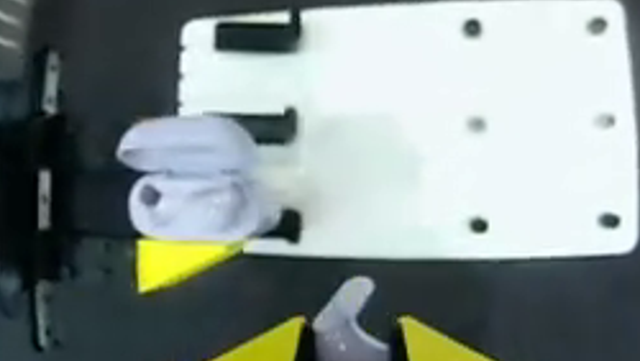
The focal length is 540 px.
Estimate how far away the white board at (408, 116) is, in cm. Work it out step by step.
Physical size ≈ 15.6 cm
Endpoints: (406, 7), (412, 258)
Size in the image = √((412 - 406)² + (258 - 7)²) = 251 px
Depth = focal length × physical size / size in the image = 540 × 15.6 / 251 = 33.6 cm
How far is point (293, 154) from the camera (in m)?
0.34
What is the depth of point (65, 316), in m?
0.36
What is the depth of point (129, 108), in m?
0.37
